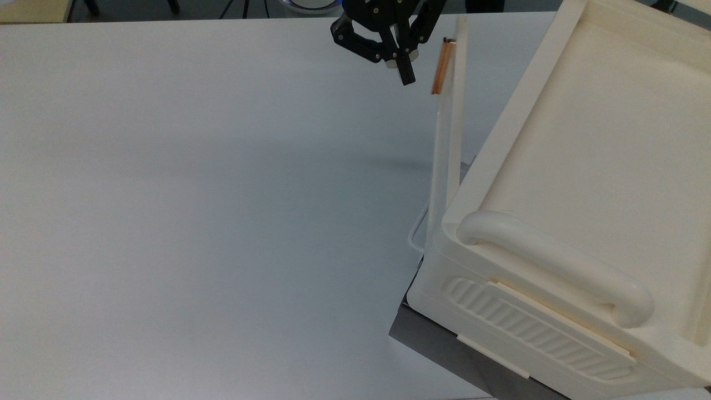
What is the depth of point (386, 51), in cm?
53.5
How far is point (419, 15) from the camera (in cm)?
53.3
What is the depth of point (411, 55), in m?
0.548
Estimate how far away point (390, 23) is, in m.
0.514
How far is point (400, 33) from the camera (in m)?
0.517
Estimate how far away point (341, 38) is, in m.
0.513
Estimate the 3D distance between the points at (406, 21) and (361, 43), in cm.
5.2
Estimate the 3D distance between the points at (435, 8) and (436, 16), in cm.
0.9
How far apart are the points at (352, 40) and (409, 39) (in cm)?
6.2
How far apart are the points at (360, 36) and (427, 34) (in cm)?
7.3
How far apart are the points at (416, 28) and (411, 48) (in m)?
0.023
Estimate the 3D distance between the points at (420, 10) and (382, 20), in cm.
5.4
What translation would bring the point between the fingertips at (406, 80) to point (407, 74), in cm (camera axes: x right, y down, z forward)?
-0.1, -0.2, -1.7
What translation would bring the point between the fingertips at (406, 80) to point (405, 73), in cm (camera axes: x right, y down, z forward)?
-0.4, -0.3, -1.7
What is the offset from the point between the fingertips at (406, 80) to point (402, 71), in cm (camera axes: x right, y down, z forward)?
-0.7, -0.5, -2.2
